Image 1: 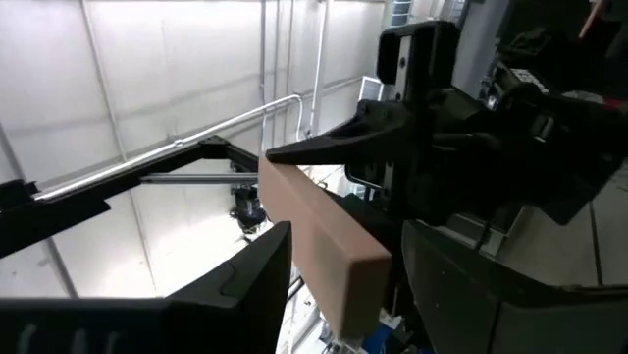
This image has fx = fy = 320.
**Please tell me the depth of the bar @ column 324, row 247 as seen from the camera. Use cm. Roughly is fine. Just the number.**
12

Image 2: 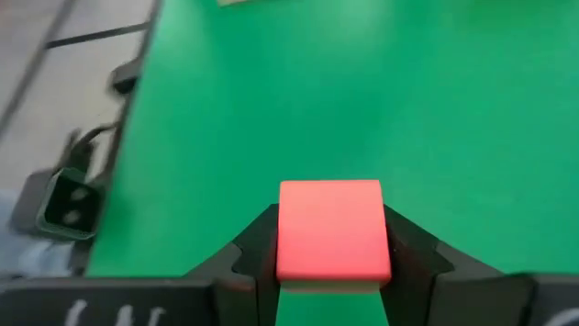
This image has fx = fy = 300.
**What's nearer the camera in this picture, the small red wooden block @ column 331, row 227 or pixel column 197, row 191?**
small red wooden block @ column 331, row 227

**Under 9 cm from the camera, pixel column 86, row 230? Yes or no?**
No.

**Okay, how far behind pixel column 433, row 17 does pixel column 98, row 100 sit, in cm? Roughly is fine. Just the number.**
125

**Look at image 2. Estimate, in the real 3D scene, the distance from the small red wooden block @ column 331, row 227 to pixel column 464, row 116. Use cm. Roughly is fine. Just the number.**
18

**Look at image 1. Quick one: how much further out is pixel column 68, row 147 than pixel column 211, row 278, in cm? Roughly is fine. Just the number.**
172

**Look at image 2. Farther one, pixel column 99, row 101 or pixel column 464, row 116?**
pixel column 99, row 101

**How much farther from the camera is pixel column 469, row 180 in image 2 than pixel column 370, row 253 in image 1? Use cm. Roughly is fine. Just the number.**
9

